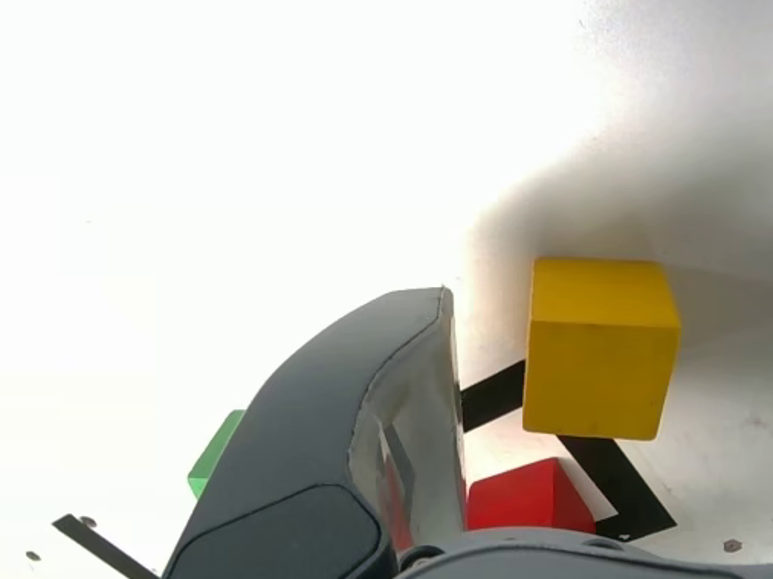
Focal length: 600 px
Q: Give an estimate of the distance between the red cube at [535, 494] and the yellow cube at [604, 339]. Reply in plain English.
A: It's about 9.0 cm.
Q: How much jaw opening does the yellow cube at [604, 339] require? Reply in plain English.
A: roughly 3.9 cm
